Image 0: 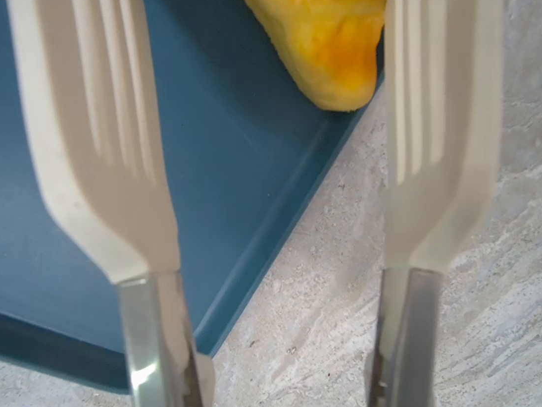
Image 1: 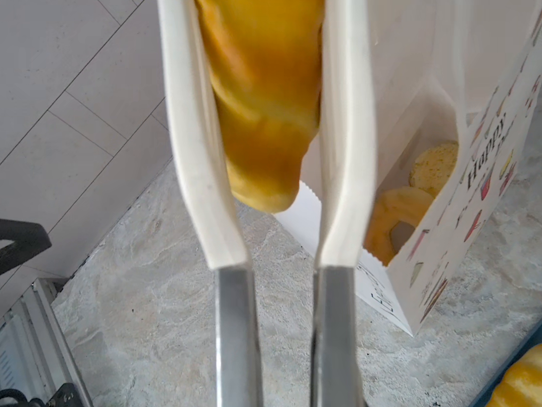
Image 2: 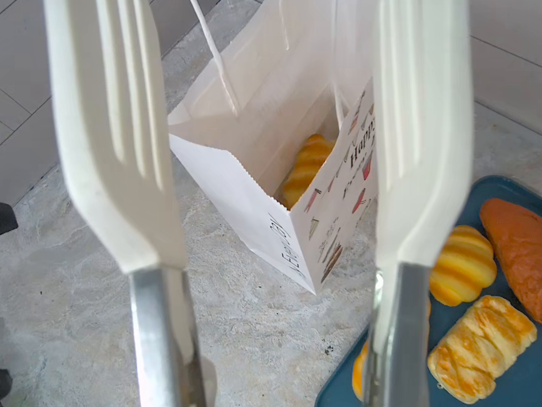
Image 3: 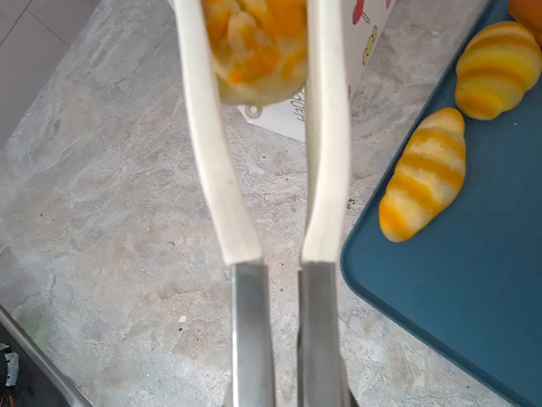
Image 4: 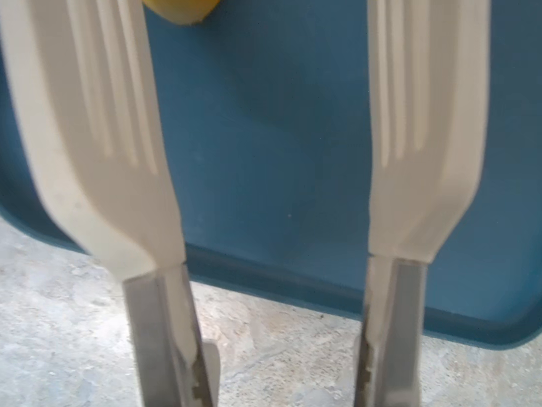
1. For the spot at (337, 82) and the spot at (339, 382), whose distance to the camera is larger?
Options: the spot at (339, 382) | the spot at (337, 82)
the spot at (339, 382)
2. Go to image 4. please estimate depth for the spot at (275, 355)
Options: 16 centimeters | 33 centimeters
16 centimeters
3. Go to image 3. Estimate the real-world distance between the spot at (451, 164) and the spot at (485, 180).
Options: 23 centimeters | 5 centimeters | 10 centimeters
5 centimeters
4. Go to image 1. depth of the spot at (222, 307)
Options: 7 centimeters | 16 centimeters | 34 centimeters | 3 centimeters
7 centimeters
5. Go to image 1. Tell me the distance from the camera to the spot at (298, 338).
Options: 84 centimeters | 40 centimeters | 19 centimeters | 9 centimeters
40 centimeters
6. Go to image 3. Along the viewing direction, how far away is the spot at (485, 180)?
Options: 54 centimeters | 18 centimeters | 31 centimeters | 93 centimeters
31 centimeters
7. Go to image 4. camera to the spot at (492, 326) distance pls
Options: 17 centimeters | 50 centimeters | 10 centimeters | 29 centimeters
17 centimeters
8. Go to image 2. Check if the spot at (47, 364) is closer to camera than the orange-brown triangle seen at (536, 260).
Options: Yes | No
No
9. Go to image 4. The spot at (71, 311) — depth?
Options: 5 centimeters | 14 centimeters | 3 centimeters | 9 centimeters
14 centimeters
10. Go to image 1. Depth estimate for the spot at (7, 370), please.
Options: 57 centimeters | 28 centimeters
57 centimeters
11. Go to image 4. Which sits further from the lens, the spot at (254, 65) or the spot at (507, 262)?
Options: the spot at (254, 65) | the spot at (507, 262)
the spot at (507, 262)
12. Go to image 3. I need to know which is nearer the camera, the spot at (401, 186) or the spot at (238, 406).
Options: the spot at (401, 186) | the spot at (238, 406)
the spot at (238, 406)
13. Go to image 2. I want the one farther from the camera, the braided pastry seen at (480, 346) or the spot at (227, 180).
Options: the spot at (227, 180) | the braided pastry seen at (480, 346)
the braided pastry seen at (480, 346)
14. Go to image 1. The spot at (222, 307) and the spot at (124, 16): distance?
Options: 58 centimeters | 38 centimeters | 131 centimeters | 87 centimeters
58 centimeters
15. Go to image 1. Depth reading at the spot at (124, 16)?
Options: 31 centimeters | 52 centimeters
52 centimeters
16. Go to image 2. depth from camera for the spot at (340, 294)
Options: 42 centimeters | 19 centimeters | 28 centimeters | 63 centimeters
42 centimeters
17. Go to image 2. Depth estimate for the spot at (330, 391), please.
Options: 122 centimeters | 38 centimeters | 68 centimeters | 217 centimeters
38 centimeters
